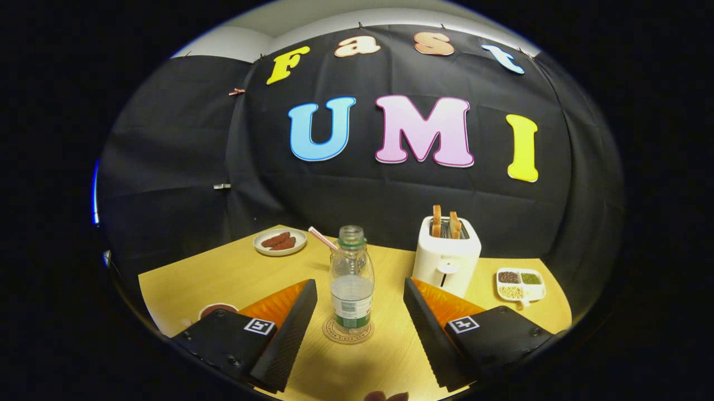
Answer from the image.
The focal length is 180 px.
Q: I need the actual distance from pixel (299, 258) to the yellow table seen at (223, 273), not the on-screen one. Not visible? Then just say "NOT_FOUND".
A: 25.0 centimeters
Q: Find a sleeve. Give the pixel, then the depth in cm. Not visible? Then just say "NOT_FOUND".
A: NOT_FOUND
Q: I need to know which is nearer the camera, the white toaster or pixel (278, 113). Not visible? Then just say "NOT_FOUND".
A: the white toaster
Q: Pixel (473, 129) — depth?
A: 47.0 centimeters
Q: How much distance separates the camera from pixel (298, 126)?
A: 69.0 centimeters
